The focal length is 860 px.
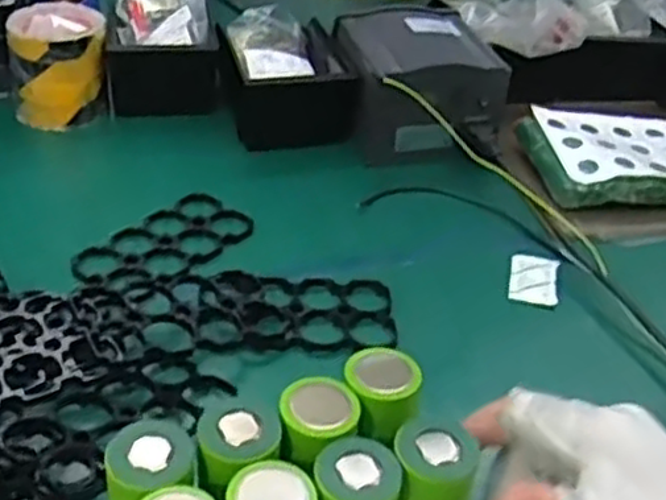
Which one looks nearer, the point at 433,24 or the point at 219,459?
the point at 219,459

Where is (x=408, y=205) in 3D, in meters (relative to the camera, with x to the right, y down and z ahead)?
(0.062, -0.038, 0.715)

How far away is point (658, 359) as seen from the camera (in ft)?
1.940

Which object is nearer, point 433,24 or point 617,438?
point 617,438

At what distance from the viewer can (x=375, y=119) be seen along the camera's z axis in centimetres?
75.7

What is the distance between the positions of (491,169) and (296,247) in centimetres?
17.7

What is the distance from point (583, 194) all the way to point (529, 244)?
7.4 cm

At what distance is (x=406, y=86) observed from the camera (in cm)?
69.8

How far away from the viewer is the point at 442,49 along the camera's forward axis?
754 millimetres

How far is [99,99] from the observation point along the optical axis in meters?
0.790

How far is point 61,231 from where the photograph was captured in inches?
27.10

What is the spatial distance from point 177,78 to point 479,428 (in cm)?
54.2

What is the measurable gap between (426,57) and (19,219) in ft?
1.218

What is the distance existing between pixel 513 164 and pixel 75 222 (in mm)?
389

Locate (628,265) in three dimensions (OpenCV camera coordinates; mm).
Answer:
(229, 11, 679)

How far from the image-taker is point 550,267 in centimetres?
65.7

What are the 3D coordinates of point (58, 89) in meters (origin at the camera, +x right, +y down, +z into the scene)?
(-0.249, -0.146, 0.758)

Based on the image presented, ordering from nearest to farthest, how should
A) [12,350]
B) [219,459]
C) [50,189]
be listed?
[219,459] < [12,350] < [50,189]

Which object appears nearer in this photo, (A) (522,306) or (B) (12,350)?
(B) (12,350)

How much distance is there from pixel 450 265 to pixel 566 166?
5.68 inches

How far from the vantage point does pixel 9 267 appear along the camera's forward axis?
2.150 ft

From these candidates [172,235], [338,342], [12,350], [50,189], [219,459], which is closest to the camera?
[219,459]

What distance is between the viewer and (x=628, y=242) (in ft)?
2.265
